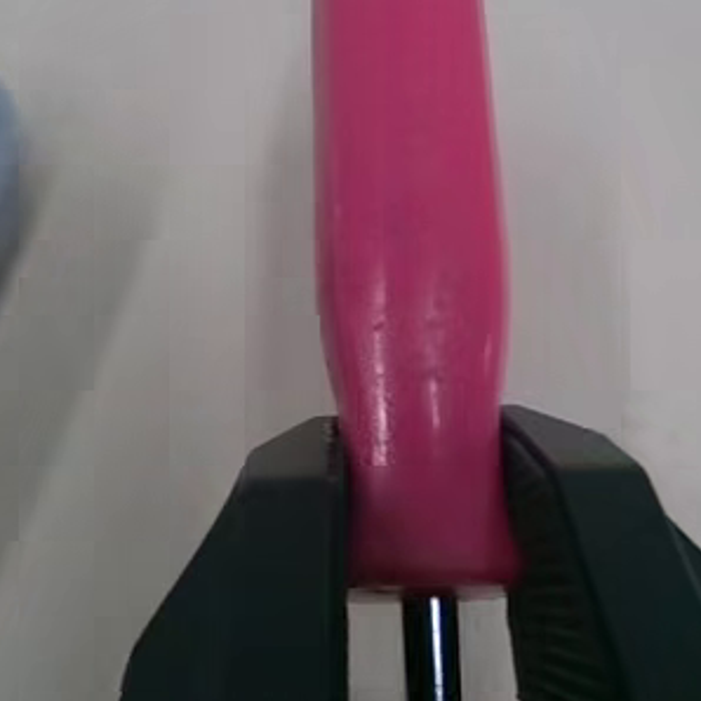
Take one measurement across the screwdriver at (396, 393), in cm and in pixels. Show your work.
Actual size: about 1.7 cm
Endpoints: (337, 396), (499, 389)
Size in the image = sqrt((499 - 337)^2 + (396 - 389)^2) = 162 px
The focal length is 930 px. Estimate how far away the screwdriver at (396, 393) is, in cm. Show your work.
Distance from the camera = focal length * actual size / size in the image = 930 * 1.7 / 162 = 9.8 cm
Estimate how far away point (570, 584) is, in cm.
6.8
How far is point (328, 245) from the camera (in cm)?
10.2
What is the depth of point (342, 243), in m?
0.100
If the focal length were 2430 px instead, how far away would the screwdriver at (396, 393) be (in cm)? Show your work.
Distance from the camera = focal length * actual size / size in the image = 2430 * 1.7 / 162 = 25.5 cm
